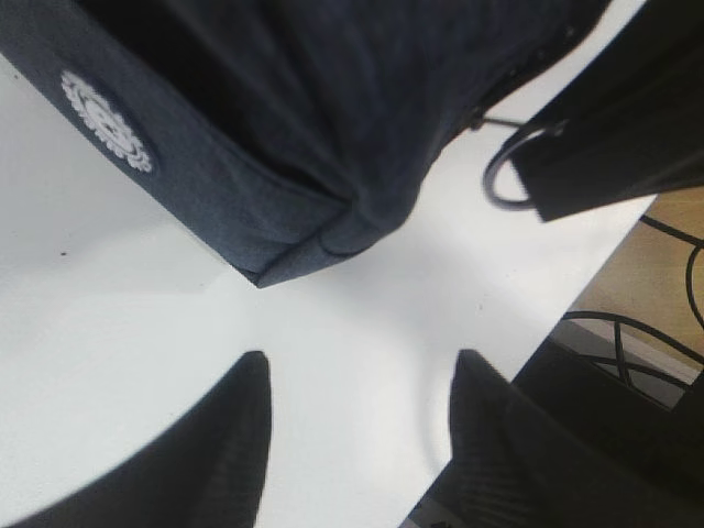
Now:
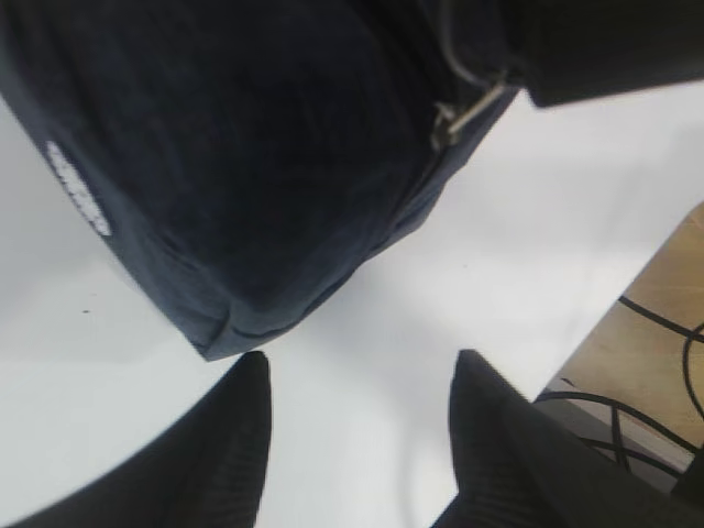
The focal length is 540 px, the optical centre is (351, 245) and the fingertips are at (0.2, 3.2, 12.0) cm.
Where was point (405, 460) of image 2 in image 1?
[424, 393]
